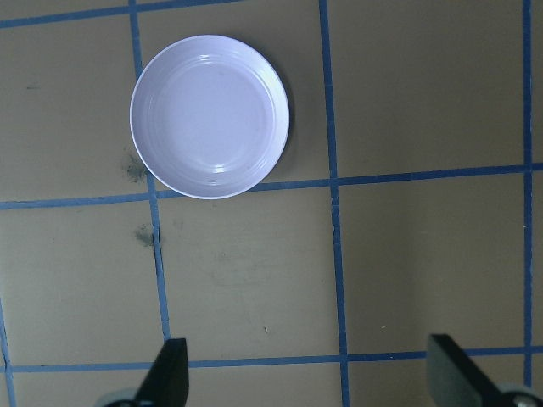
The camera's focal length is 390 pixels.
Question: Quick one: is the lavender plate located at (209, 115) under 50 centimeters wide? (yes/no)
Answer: yes

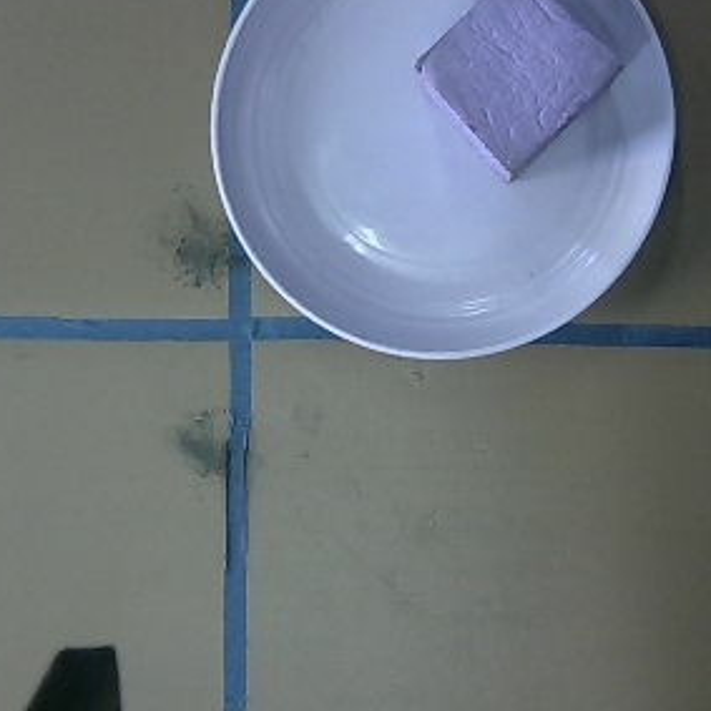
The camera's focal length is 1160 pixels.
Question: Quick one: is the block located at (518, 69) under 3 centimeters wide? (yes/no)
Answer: no

